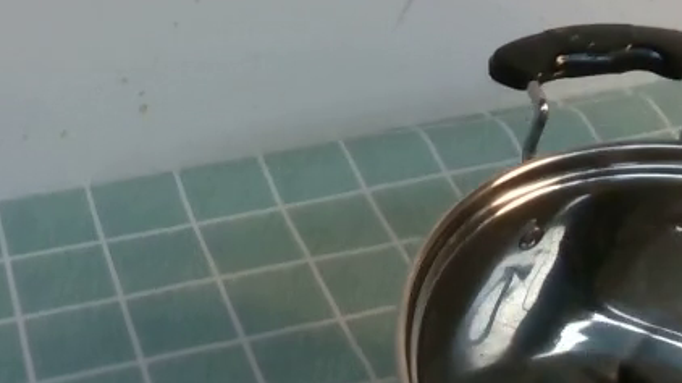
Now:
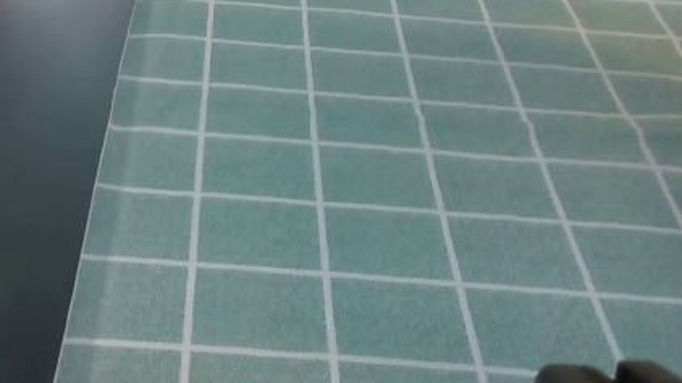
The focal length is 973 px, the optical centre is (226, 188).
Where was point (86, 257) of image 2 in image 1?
out of view
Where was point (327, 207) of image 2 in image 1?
out of view
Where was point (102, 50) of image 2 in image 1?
out of view
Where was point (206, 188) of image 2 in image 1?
out of view
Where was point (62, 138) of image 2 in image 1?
out of view
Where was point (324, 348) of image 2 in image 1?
out of view
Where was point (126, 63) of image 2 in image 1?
out of view
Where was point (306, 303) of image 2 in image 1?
out of view
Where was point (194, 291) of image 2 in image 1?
out of view
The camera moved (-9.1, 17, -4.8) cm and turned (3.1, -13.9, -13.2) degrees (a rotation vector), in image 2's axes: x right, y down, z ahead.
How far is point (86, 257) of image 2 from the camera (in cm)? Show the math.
Same point in image 1: out of view, so can't triangulate
Estimated depth ≈ 35.2 cm
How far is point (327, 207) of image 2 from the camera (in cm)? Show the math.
Same point in image 1: out of view, so can't triangulate
Estimated depth ≈ 39.0 cm
